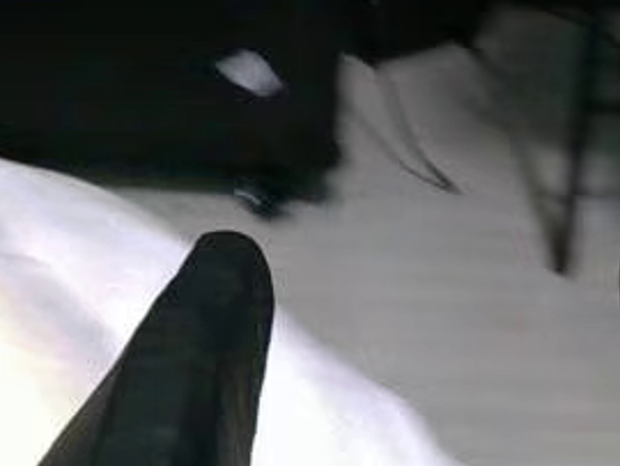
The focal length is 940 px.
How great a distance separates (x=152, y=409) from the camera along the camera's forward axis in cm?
7.3

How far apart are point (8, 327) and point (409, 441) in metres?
0.120

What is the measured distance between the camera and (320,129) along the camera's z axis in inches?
36.23

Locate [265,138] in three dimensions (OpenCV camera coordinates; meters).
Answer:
(-0.043, -0.094, 0.925)

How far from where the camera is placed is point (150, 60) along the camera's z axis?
866mm

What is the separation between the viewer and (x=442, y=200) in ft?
3.337

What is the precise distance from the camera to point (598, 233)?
3.232ft

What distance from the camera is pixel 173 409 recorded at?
0.239 ft

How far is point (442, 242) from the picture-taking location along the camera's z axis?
975mm

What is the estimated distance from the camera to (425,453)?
247 mm

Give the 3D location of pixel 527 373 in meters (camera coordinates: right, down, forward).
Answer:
(0.199, 0.127, 0.861)

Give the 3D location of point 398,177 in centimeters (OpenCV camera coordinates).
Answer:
(9.9, -6.3, 104.4)

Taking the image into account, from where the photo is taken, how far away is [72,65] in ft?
2.859
